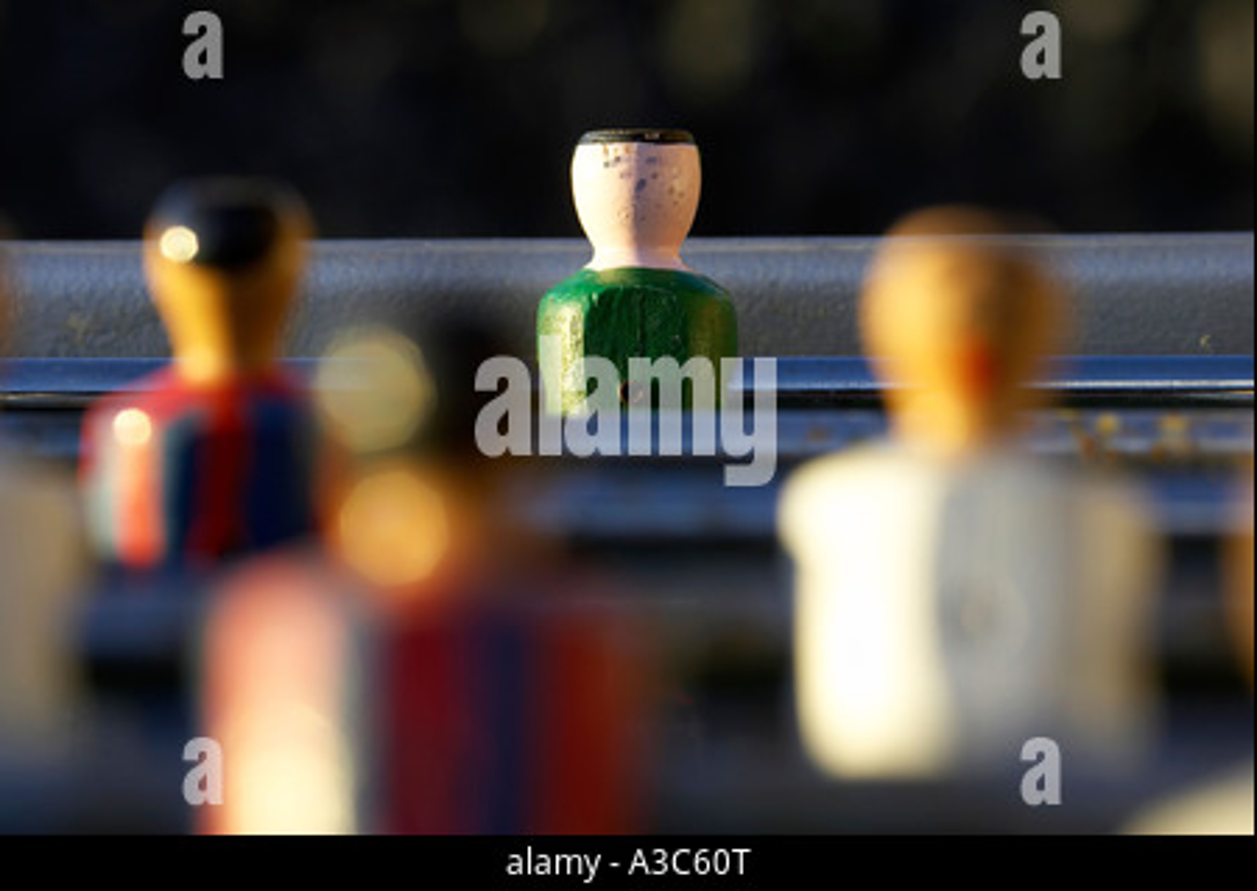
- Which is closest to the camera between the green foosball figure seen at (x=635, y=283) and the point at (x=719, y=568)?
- the point at (x=719, y=568)
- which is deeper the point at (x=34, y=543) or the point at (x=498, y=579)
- the point at (x=34, y=543)
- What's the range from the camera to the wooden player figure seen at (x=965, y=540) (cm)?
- roughly 35.7 cm
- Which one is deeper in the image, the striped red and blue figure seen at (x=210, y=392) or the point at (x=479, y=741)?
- the striped red and blue figure seen at (x=210, y=392)
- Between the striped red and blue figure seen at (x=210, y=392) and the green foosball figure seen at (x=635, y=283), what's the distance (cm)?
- roughly 13.6 cm
